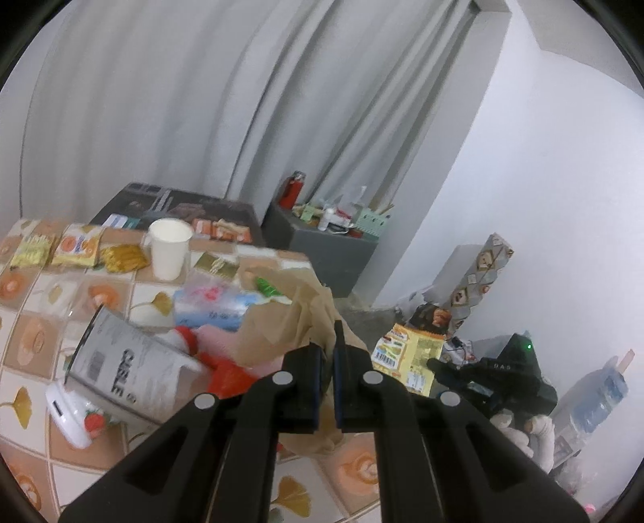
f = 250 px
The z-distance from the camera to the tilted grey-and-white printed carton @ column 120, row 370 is 12.4 cm.
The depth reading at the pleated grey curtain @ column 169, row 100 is 66.3 cm.
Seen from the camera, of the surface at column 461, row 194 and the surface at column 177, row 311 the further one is the surface at column 461, row 194.
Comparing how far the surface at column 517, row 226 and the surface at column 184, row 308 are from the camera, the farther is the surface at column 517, row 226.
